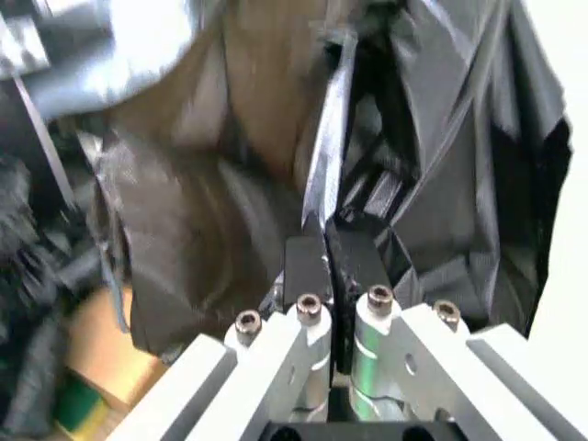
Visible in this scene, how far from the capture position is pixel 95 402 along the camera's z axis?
0.61m

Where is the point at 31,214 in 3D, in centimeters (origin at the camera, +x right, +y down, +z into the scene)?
(-70.1, -1.7, 79.2)

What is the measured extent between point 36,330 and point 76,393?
126 mm

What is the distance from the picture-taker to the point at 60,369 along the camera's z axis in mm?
595

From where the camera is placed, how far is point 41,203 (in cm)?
91.9

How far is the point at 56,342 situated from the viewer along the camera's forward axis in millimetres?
604

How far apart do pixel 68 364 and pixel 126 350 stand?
12.0 centimetres

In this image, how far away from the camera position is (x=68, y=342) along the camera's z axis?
2.182 feet

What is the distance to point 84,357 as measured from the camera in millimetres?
639

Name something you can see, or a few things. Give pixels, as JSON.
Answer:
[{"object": "garbage bag", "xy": [441, 157]}]

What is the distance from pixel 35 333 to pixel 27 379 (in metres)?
0.07

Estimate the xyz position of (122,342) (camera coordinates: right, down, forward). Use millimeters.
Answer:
(-376, 198, 657)

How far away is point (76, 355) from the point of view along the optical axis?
2.115 feet

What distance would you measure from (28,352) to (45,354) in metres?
0.03

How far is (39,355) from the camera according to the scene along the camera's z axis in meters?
0.57
